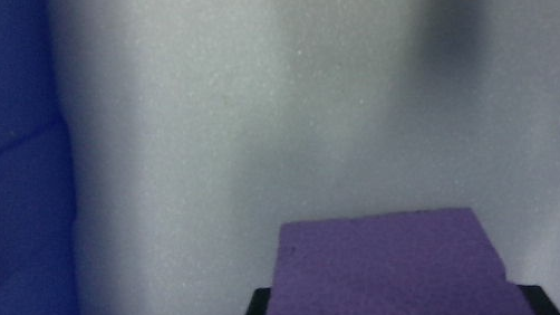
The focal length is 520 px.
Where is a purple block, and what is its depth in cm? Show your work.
Position in the image: (395, 302)
Opposite edges: (271, 300), (524, 300)
Apparent span = 524 − 271 = 253 px
Physical span ≈ 6.3 cm
Distance = focal length × physical span ÷ apparent span = 520 × 6.3 ÷ 253 = 12.9 cm
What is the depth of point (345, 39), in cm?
15.6
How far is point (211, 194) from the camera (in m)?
0.169
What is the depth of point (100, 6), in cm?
15.1
